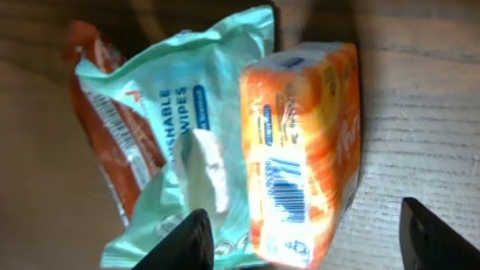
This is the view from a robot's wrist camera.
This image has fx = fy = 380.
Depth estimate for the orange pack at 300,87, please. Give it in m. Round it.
about 0.12 m
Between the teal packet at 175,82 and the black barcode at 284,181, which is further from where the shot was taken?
the teal packet
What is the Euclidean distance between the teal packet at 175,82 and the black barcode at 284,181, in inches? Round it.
about 2 in
